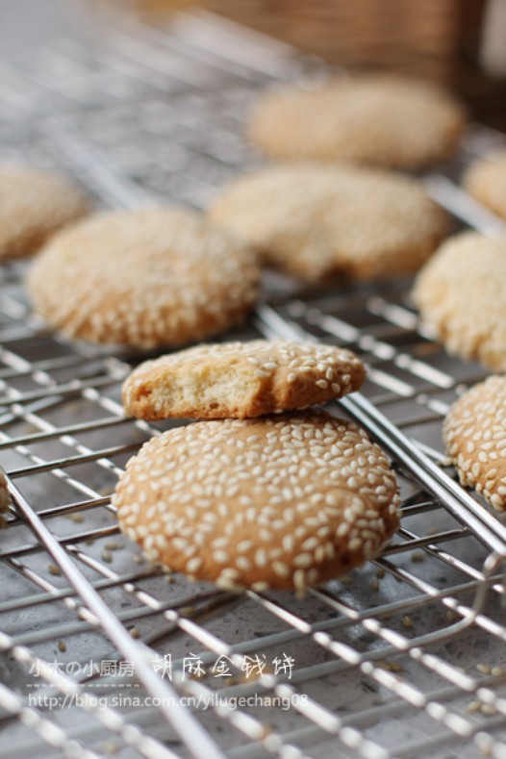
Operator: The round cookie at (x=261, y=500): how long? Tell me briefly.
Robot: Looks like 0.054 m.
